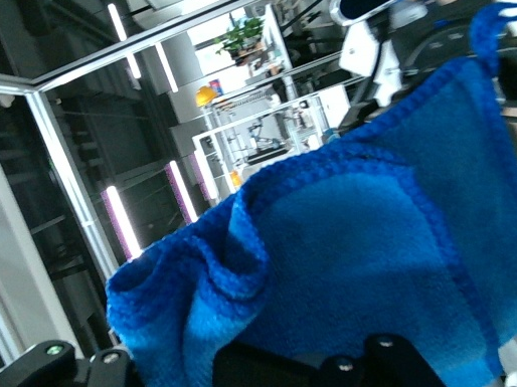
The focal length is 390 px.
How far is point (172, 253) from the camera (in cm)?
11.3
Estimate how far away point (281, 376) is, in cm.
10.6
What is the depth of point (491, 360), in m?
0.144
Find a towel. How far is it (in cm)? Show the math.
Position in the image: (363, 259)
Opposite edges: (316, 150), (484, 385)
Size in the image = √((484 - 316)² + (385 - 150)²) = 289 px
True size ≈ 10.9 cm
Depth = focal length × true size / size in the image = 390 × 10.9 / 289 = 14.7 cm
